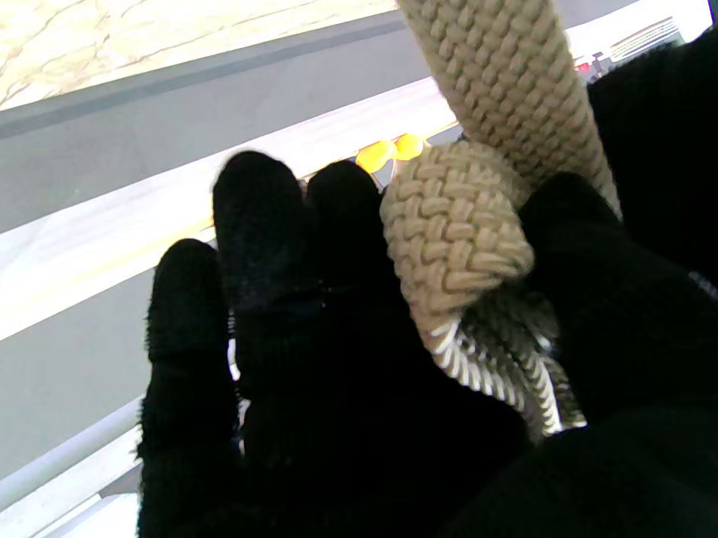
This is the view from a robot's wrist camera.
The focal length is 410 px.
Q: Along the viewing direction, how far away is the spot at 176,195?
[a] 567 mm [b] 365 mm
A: b
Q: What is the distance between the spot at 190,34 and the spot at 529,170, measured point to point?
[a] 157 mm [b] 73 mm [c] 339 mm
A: c
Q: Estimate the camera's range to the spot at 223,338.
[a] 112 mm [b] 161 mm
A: a
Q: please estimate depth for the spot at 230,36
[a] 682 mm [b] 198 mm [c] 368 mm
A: c
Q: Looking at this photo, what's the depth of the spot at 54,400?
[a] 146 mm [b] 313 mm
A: b
